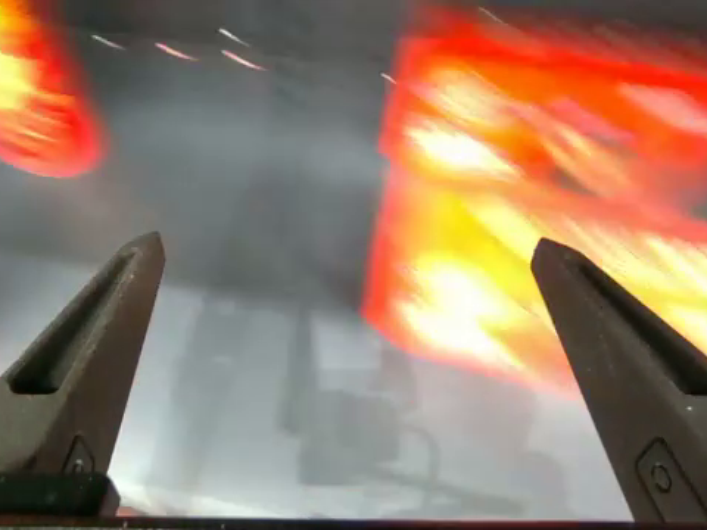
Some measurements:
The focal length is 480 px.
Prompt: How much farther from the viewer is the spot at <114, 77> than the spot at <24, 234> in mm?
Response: 74mm

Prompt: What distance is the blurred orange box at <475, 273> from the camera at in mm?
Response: 254mm

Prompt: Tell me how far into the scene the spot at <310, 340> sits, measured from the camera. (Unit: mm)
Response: 306mm

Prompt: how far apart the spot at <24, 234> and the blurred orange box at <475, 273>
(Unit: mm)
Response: 317mm

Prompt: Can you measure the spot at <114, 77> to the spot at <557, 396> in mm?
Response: 430mm

